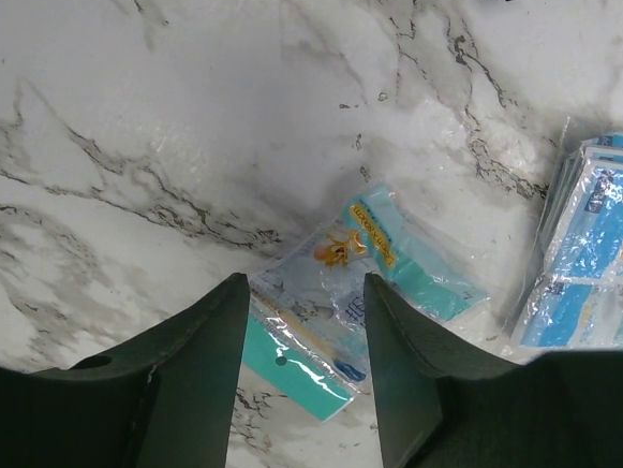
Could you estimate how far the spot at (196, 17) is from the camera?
0.133 m

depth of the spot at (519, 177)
0.161 m

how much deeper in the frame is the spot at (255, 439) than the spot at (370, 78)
0.070 m

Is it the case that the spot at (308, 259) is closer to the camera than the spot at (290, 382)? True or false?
True

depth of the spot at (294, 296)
0.164 m

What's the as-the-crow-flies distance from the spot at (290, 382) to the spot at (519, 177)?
0.129 m

